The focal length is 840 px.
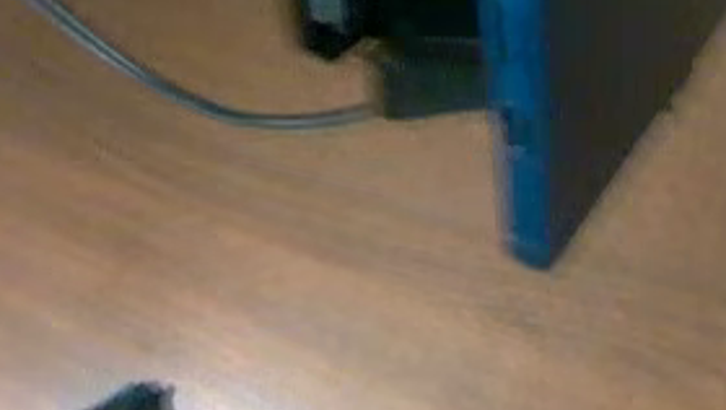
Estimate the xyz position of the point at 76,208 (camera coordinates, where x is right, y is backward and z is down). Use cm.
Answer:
(-18.3, -60.6, 0.0)

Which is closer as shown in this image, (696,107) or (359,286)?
(696,107)

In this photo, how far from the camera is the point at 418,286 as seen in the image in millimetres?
459

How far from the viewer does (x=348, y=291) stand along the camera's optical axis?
482 millimetres

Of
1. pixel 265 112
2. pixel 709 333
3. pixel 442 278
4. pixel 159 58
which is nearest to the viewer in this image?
pixel 709 333

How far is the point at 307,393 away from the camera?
1.578ft

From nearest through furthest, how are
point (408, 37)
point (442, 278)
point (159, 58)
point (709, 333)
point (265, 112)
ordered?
point (408, 37) → point (709, 333) → point (442, 278) → point (265, 112) → point (159, 58)

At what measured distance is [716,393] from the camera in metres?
0.37

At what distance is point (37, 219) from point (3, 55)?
0.15 m

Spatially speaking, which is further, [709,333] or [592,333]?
[592,333]

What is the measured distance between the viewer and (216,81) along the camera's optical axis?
571 mm

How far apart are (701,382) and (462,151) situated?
175mm

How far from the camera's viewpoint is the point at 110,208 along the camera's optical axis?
1.939 feet

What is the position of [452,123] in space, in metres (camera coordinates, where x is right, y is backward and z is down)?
(0.051, -0.471, -0.046)

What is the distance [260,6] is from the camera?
0.57 m

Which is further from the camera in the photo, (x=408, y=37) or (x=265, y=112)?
(x=265, y=112)

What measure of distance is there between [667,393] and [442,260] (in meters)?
0.14

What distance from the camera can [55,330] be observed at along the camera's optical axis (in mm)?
588

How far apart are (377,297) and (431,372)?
0.05 m

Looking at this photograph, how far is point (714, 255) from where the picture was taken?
38.0 centimetres

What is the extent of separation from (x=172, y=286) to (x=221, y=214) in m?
0.05

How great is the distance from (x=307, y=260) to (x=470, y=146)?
116 millimetres

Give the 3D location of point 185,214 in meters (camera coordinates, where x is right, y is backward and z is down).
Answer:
(-0.105, -0.556, 0.004)
